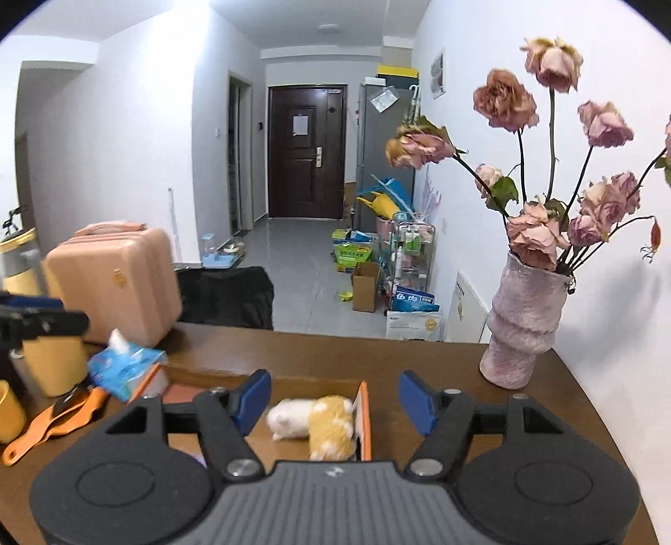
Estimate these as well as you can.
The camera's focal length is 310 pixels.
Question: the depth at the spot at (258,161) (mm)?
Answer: Approximately 4028 mm

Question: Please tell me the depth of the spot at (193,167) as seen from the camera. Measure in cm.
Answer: Approximately 237.2 cm

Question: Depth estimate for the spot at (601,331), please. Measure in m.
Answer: Approximately 0.457 m

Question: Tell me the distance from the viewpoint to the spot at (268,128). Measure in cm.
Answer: Approximately 404.2 cm

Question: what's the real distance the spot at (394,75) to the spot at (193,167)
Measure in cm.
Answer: Approximately 202.9 cm

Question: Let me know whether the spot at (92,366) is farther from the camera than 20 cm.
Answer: Yes

